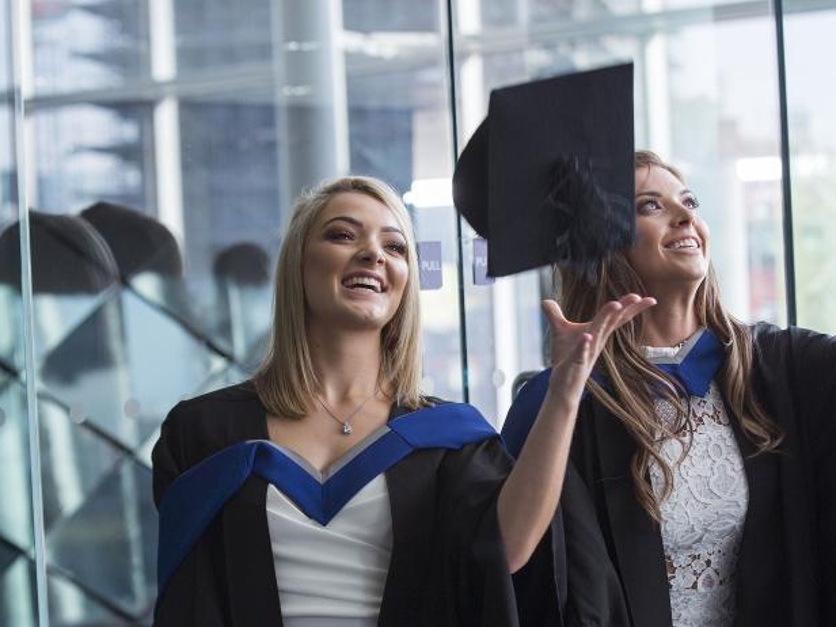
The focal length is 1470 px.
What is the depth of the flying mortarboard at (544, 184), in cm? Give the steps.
Edges: (544, 78), (544, 267)
Actual size ≈ 29.8 cm
Size in the image = 267 − 78 = 189 px
Depth = focal length × actual size ÷ size in the image = 1470 × 29.8 ÷ 189 = 231.8 cm
